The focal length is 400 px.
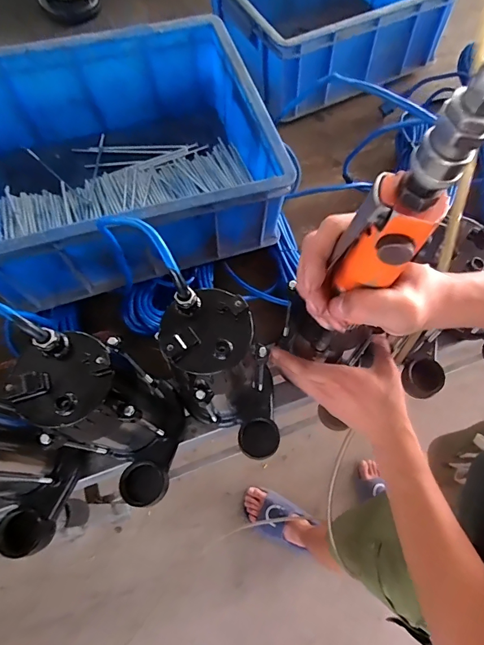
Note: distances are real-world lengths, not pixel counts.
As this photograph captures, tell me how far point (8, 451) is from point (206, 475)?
900mm

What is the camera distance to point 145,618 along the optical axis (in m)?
1.18

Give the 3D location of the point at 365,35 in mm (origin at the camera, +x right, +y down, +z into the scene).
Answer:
(224, -501, 713)

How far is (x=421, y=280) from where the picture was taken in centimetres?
25.3

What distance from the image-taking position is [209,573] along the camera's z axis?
122.9 cm

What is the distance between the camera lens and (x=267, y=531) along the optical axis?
45.60 inches

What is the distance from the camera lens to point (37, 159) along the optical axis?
681mm

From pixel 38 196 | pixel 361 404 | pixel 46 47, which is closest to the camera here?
pixel 361 404

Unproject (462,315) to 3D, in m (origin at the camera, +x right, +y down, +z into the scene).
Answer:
(0.171, -0.003, 0.287)

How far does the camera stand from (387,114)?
79.4cm

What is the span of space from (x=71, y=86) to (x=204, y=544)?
124.4cm

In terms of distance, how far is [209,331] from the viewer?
36.8 centimetres

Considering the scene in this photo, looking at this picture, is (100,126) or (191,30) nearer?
(191,30)

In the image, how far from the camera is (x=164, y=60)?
24.69 inches

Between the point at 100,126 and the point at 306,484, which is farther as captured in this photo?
the point at 306,484

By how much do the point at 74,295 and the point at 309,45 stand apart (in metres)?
0.55

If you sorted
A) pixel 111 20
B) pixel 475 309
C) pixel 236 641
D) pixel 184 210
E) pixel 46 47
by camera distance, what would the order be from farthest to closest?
pixel 236 641 → pixel 111 20 → pixel 46 47 → pixel 184 210 → pixel 475 309

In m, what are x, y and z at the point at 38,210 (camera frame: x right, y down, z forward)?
(-0.290, -0.158, 0.632)

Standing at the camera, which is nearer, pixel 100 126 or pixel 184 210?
pixel 184 210

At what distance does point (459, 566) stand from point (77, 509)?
0.79m

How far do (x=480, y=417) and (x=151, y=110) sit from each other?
1.37 metres

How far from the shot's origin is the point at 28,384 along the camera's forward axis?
347mm

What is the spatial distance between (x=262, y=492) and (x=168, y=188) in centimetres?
97.5
